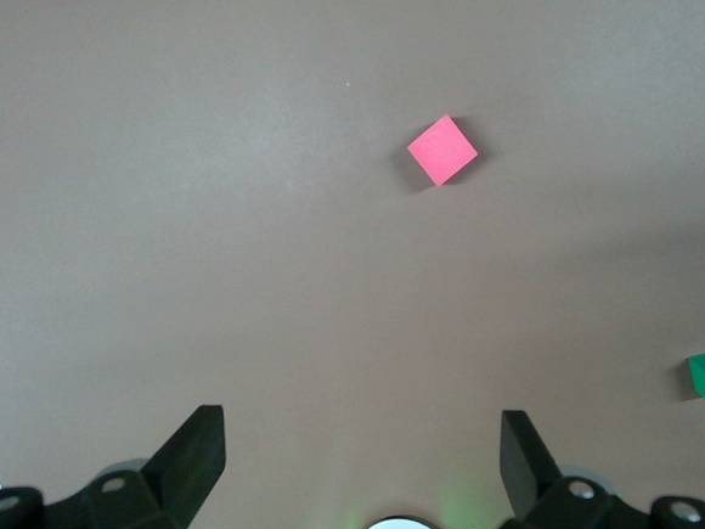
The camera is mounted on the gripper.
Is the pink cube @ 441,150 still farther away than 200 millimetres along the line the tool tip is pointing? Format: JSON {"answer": true}
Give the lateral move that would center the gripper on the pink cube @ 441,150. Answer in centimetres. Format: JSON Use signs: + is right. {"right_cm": 6.7}
